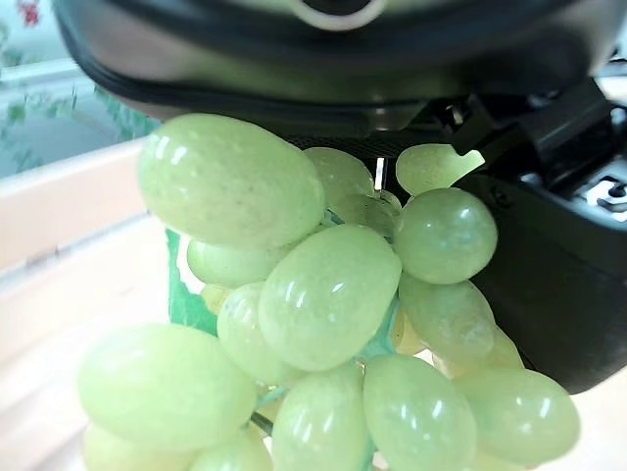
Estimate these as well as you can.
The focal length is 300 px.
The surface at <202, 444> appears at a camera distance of 6 cm.
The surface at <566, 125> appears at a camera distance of 5 cm.
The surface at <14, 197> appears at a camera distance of 23 cm.
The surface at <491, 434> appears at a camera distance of 6 cm.
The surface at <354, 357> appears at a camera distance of 6 cm.
